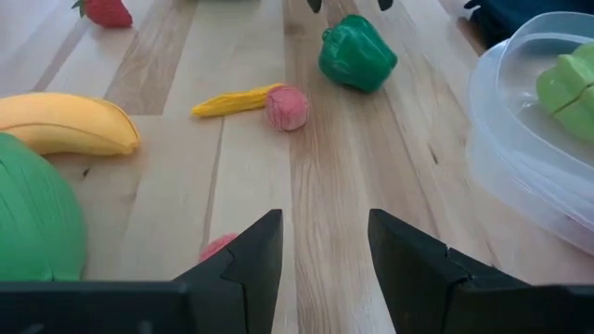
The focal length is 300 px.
Q1. Which side edge, right or left, would the banana leave the frame through if it took the longest horizontal path out?
A1. right

Q2. A vertical line starts at the photo's centre and slides sideways. To cross the big green fruit at (37, 223) before reaching a side edge, which way should it slide, right or left?
A2. left

Q3. With x growing to the right, is centre_x minus the banana's x less than zero?
A3. no

